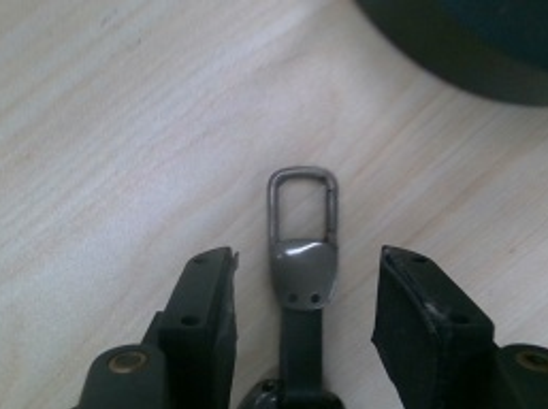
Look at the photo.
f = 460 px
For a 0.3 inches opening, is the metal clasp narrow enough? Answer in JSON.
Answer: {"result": false}
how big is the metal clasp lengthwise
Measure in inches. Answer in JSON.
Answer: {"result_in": 1.7}
